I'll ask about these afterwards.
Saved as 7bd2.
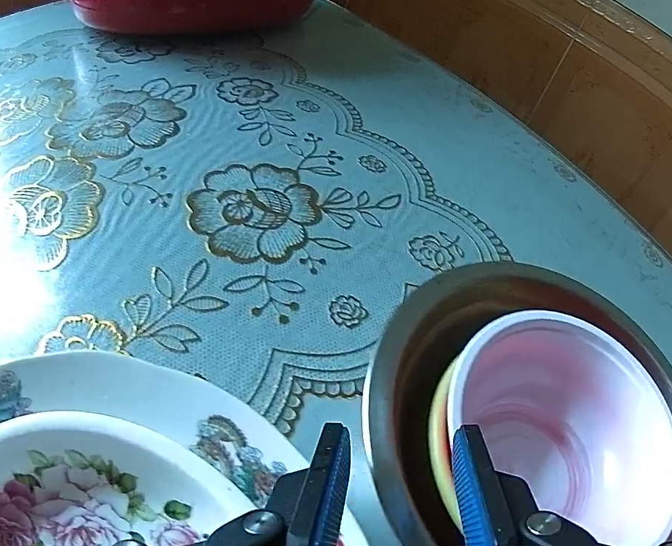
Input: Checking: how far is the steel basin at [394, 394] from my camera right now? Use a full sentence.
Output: Measured from the camera, the steel basin at [394, 394] is 15.2 cm away.
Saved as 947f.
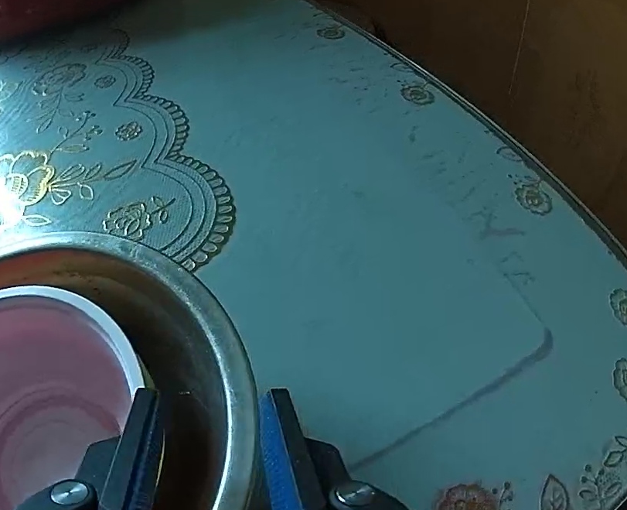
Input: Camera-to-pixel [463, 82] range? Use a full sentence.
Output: Looking through the camera, pixel [463, 82] is about 120.3 cm away.
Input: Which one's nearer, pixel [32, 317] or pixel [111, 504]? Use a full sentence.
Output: Comparing pixel [32, 317] and pixel [111, 504], the smaller distance from the camera belongs to pixel [111, 504].
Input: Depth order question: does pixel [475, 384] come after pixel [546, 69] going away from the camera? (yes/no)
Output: no
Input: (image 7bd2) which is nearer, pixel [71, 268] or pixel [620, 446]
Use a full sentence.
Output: In the depth comparison of pixel [71, 268] and pixel [620, 446], the closer one is pixel [620, 446].
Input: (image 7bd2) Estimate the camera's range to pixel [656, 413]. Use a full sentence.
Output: The depth at pixel [656, 413] is 16.0 cm.
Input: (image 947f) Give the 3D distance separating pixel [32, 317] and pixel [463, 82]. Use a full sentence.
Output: Between pixel [32, 317] and pixel [463, 82], the distance is 126.8 cm.
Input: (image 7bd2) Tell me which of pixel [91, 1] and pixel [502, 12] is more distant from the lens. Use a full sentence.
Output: From the camera's viewpoint, the farther of pixel [91, 1] and pixel [502, 12] is pixel [502, 12].
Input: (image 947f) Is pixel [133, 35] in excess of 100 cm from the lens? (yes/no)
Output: no
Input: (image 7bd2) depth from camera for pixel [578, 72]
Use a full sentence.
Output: Pixel [578, 72] sits 96.2 cm from the camera.
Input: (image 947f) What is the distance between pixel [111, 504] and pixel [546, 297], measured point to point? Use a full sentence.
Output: Taking depth into account, pixel [111, 504] and pixel [546, 297] are 24.3 cm apart.
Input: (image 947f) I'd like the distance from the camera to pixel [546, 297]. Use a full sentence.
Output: The camera's distance to pixel [546, 297] comes out to 24.5 cm.
